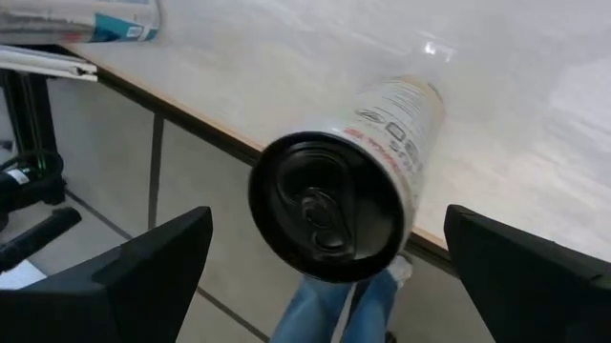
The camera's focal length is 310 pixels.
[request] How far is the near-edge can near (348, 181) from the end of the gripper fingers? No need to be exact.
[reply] 2 centimeters
